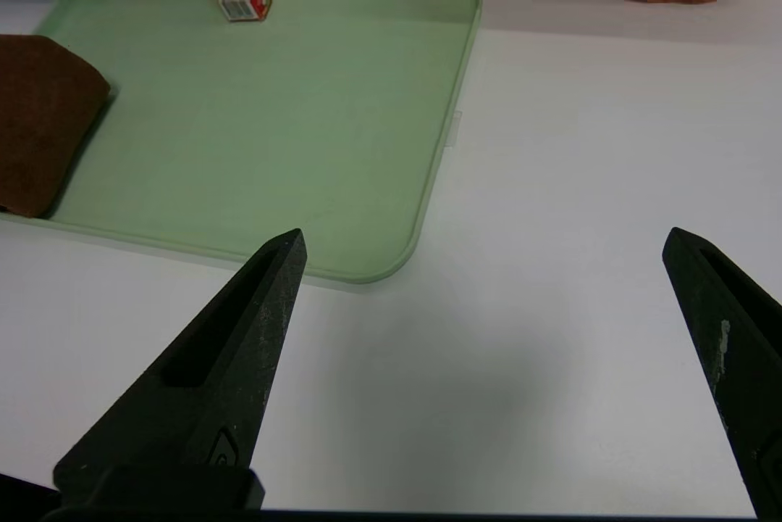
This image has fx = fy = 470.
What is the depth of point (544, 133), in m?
0.308
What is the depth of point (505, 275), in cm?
27.0
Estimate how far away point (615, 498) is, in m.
0.219
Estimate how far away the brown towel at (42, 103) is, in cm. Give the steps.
Physical span: about 12.2 cm
Endpoints: (42, 36), (42, 212)
Span in the image = 212 - 36 = 176 px
Distance from the camera = focal length * physical span / span in the image = 470 * 12.2 / 176 = 32.6 cm
